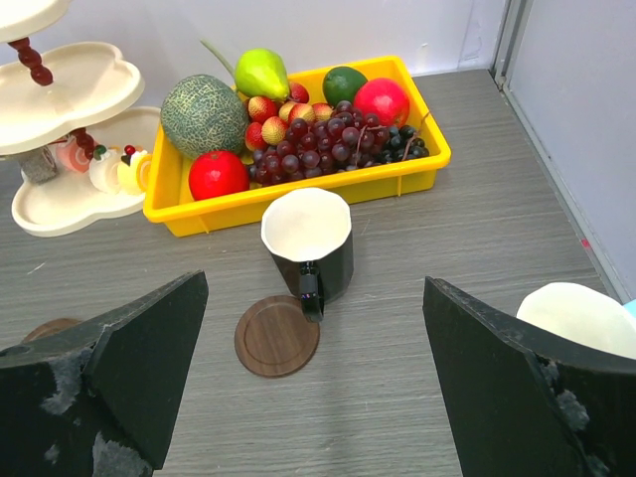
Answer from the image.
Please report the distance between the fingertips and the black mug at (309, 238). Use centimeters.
It measures 20.9 cm.
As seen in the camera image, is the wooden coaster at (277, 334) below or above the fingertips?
In the camera image, the wooden coaster at (277, 334) is below the fingertips.
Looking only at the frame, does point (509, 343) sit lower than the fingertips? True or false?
True.
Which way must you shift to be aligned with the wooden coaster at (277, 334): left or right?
Looks like left.
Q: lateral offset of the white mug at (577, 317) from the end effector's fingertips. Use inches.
Best guess: 7.7 in right.
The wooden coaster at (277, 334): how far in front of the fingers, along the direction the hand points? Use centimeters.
10.0 cm in the pointing direction.
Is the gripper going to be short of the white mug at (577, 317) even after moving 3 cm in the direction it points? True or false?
True
